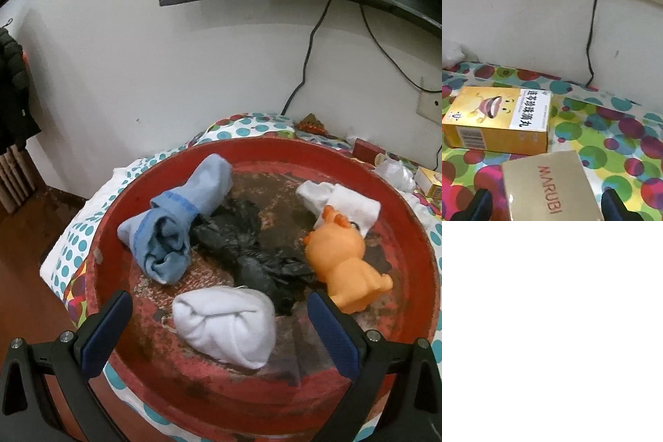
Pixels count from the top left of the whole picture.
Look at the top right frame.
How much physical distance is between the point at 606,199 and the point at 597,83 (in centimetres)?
15.7

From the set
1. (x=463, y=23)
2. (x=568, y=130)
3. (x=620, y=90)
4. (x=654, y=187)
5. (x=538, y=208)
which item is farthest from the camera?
(x=463, y=23)

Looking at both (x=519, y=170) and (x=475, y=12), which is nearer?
(x=519, y=170)

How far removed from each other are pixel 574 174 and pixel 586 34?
15.6 centimetres

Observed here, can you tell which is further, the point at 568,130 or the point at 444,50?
the point at 444,50

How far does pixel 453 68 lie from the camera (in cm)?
27.0

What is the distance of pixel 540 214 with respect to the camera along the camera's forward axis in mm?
85

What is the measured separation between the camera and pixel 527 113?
15.6cm

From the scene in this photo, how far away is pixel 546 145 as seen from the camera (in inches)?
6.03

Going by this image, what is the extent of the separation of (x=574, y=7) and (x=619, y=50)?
0.064 metres

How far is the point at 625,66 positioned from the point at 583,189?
15.6 centimetres

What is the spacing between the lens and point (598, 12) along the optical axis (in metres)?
0.187

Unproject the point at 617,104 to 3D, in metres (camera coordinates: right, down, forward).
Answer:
(0.071, -0.007, 0.218)

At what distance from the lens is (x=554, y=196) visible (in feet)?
0.301

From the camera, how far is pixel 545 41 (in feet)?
0.753

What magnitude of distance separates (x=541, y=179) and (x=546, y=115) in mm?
65

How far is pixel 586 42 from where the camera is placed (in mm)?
212

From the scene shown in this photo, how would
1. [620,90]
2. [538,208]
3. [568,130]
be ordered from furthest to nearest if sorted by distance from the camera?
[620,90]
[568,130]
[538,208]

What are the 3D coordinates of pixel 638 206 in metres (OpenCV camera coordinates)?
(0.064, 0.068, 0.131)

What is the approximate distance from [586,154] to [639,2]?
0.149 m

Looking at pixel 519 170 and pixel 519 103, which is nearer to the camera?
pixel 519 170

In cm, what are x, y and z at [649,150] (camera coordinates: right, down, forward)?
(8.9, 3.5, 17.3)

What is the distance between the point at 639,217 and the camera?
8.0cm
